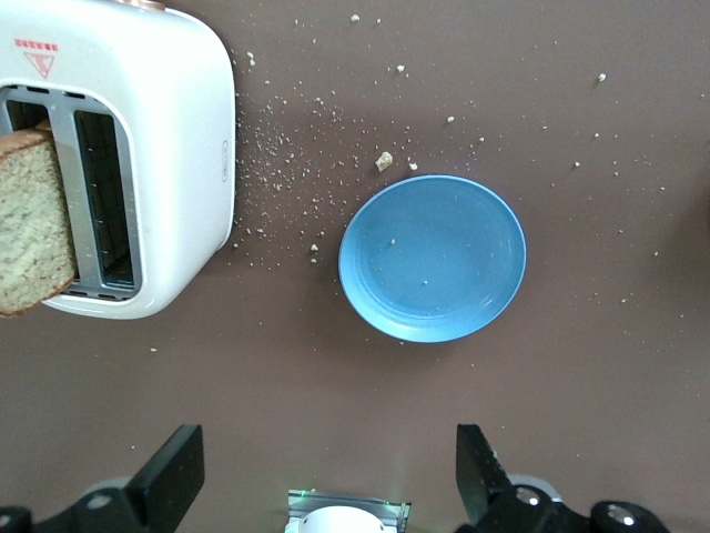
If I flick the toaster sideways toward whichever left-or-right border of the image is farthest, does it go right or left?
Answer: right
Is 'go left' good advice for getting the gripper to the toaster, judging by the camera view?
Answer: yes
